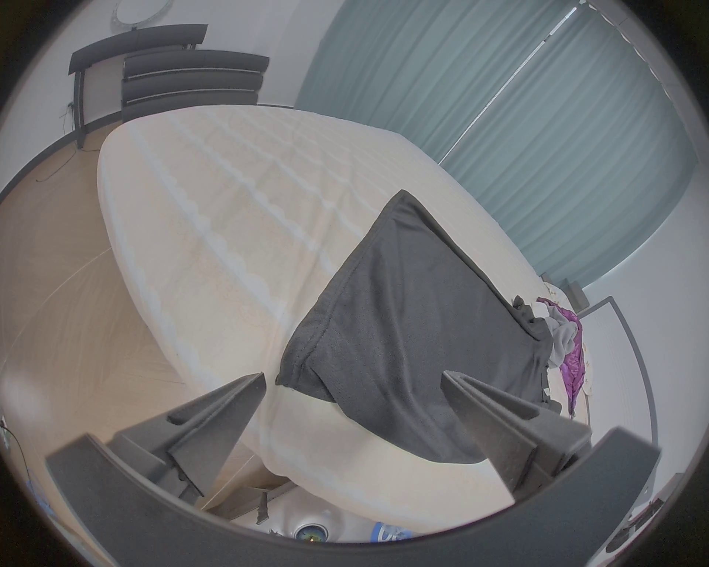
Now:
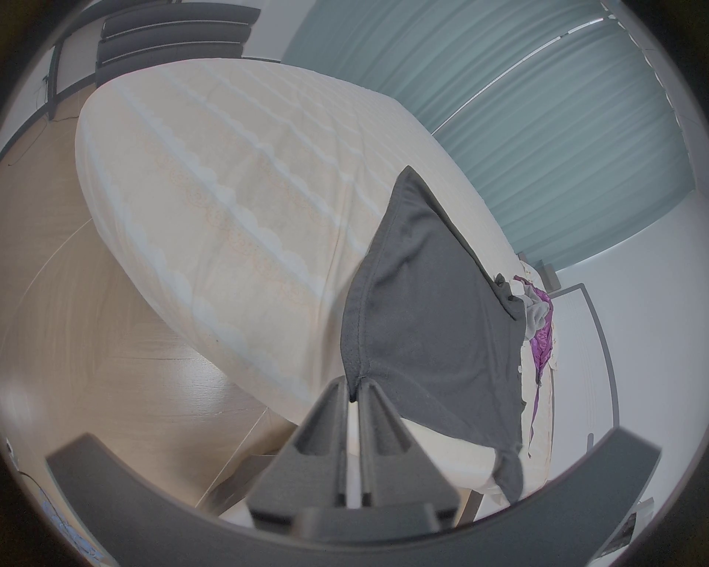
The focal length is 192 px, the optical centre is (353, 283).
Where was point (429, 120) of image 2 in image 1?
[435, 149]
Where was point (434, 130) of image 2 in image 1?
[441, 158]
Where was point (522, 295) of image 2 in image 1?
[546, 317]
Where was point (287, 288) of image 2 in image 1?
[245, 309]
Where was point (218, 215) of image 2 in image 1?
[193, 240]
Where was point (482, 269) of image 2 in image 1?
[494, 290]
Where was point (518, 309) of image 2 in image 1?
[541, 330]
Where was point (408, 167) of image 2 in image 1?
[402, 191]
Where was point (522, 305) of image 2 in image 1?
[546, 326]
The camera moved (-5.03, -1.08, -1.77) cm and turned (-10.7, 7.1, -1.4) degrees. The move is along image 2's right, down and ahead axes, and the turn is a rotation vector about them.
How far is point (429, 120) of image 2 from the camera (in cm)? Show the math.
In image 1: (435, 149)
Lens distortion: too large to triangulate
Depth by eye ≈ 114.0 cm
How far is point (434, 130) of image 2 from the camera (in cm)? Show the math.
In image 1: (441, 158)
Lens distortion: too large to triangulate
Depth by eye ≈ 117.3 cm
